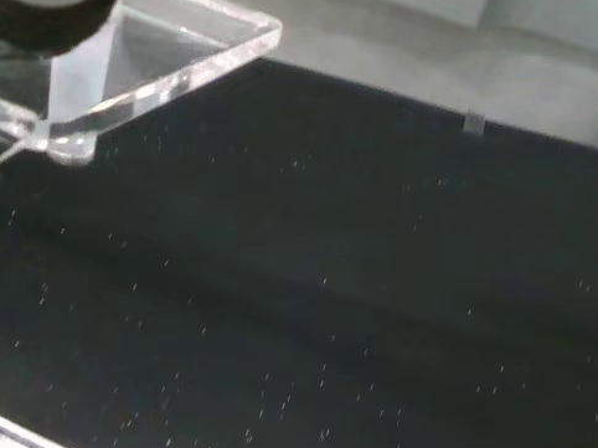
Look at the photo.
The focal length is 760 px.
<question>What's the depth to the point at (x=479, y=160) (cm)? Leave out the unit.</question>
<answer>59.5</answer>
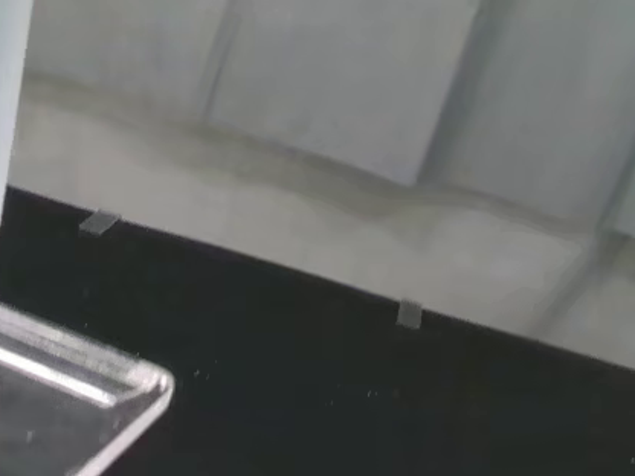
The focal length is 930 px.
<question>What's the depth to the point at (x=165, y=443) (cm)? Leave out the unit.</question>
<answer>46.8</answer>
